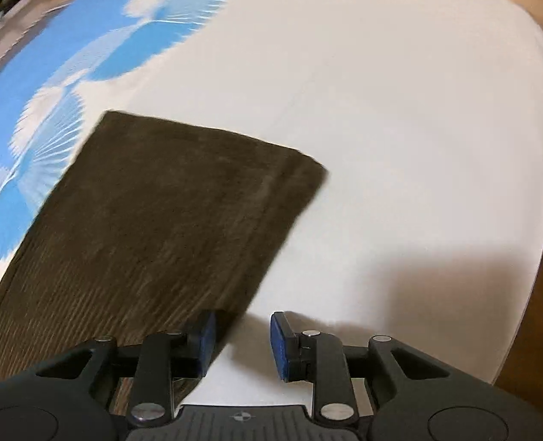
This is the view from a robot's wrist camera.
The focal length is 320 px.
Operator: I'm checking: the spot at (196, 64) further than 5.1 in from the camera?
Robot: Yes
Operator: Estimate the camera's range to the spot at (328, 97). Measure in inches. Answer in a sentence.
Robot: The distance between the lens and the spot at (328, 97) is 8.6 in.
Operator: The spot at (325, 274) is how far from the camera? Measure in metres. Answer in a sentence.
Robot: In this image, the depth of the spot at (325, 274) is roughly 0.167 m.
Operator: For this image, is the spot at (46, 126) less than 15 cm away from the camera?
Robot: No
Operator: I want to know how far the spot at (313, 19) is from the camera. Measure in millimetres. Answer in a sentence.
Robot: The estimated depth of the spot at (313, 19) from the camera is 267 mm.
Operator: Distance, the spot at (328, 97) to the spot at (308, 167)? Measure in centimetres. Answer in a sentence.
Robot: distance from the spot at (328, 97) to the spot at (308, 167) is roughly 6.4 cm
